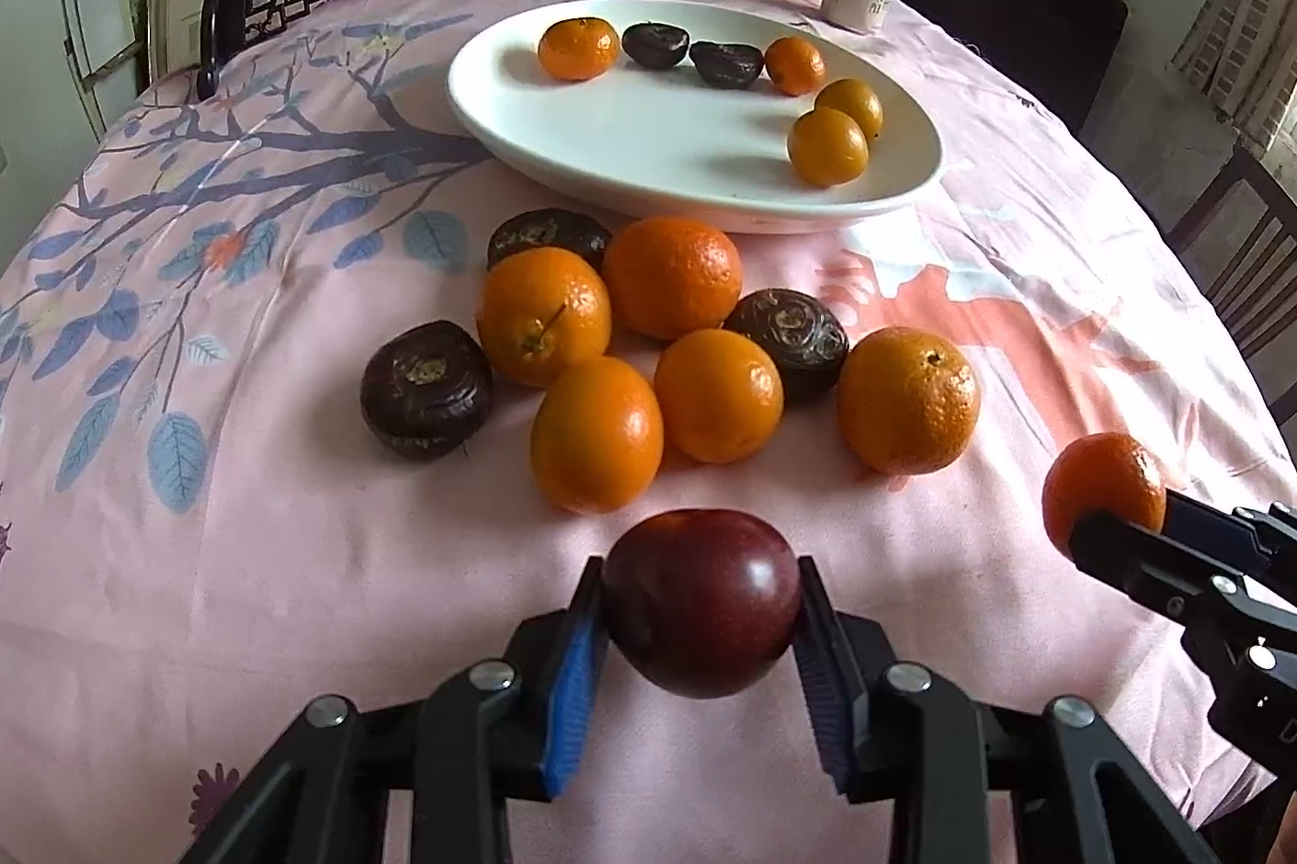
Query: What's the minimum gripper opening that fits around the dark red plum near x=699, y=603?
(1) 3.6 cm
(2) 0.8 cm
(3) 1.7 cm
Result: (1)
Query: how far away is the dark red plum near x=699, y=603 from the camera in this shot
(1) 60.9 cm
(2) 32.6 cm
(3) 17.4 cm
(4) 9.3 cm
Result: (4)
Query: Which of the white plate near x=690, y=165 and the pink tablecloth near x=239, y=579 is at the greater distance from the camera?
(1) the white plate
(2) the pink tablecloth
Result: (1)
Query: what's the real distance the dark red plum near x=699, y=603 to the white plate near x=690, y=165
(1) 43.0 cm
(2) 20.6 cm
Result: (2)
